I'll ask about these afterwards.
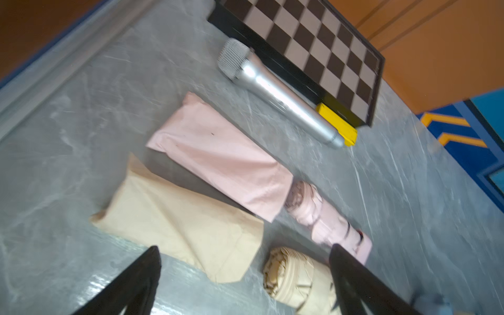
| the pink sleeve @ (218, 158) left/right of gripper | Left |
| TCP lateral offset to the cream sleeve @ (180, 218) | Left by 68 mm |
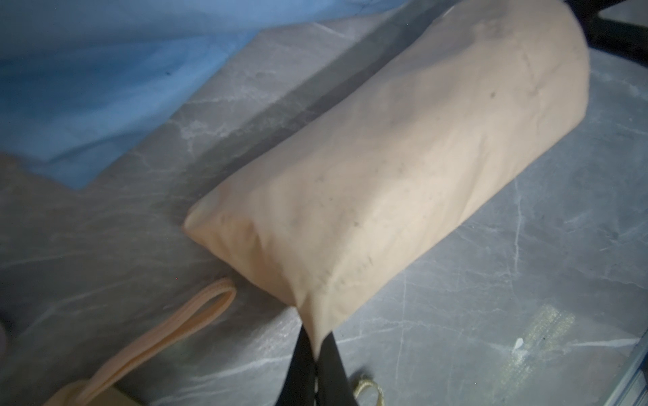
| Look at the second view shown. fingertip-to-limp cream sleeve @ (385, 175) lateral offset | Right by 24 mm |
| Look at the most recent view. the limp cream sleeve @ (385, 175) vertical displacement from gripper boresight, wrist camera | Up by 59 mm |
